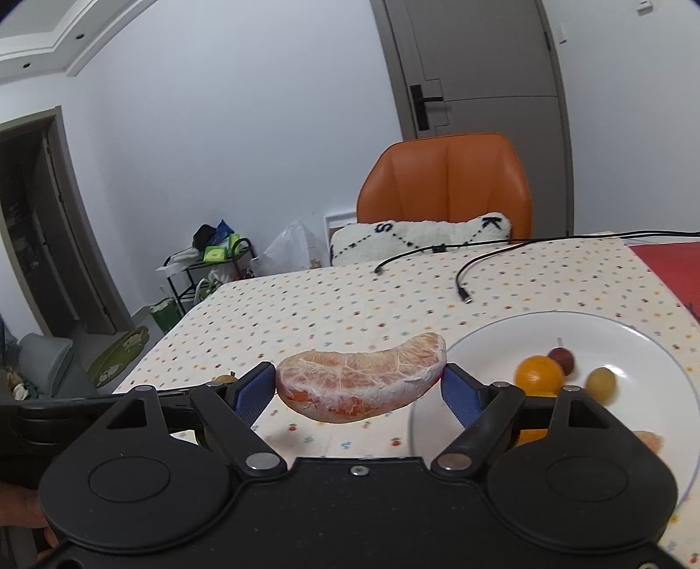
Which of the spot at (289, 198) and the spot at (411, 60) is at the greater distance from the camera? Reply in plain English.
Answer:
The spot at (289, 198), it's more distant.
depth from camera for the spot at (616, 174)
Reply in plain English.
Answer:
I'd say 0.930 metres.
Estimate the camera's range to the spot at (517, 301). Reply in plain English.
Answer:
Approximately 0.331 metres.
In the actual world, the spot at (411, 60) is how far from the spot at (517, 301)? Reply in plain English.
Answer:
Estimated: 1.454 metres.
How far is the spot at (444, 436) from where the picture was taken? Reply in plain English.
Answer:
0.188 metres from the camera.
what is distance between the spot at (289, 198) and the spot at (469, 66)
Reply in plain English.
Answer:
They're about 1.185 metres apart.
